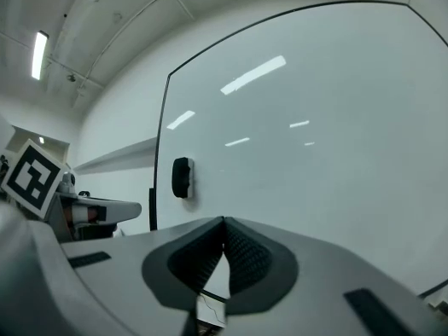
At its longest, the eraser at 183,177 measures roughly 11.1 cm.
